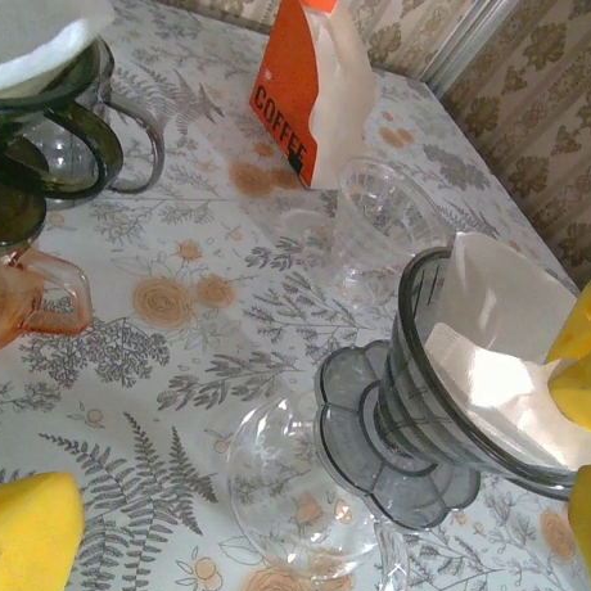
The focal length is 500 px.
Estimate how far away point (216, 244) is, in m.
0.392
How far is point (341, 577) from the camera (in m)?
0.291
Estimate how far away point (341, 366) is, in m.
0.246
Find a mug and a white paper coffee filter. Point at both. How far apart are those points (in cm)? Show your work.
Mug: pixel (70, 159), depth ≈ 30.4 cm
White paper coffee filter: pixel (504, 308), depth ≈ 22.0 cm
Difference across the image ≈ 25.1 cm
Depth difference = 30.4 - 22.0 = 8.4 cm
Straight-line distance = √(difference across the image² + depth difference²) = √(25.1² + 8.4²) = 26.5 cm
